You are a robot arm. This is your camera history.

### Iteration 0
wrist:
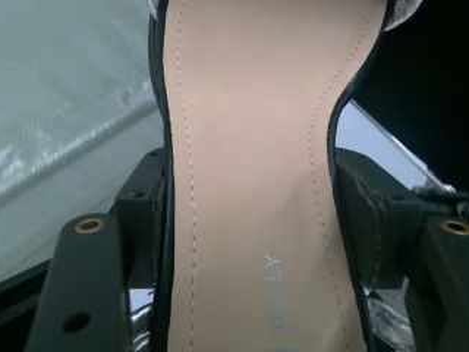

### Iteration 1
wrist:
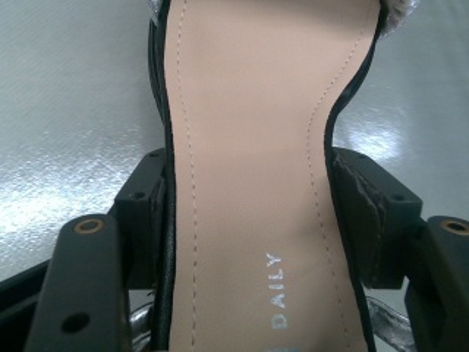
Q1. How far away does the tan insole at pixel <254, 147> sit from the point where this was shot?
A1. roughly 94 mm

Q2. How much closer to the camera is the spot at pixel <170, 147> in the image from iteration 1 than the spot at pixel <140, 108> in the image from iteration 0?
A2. 296 mm

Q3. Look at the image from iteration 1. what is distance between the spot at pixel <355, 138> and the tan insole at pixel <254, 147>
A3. roughly 123 mm

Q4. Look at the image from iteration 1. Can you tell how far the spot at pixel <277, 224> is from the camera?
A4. roughly 86 mm

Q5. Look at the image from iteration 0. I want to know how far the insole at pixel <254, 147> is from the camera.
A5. roughly 92 mm

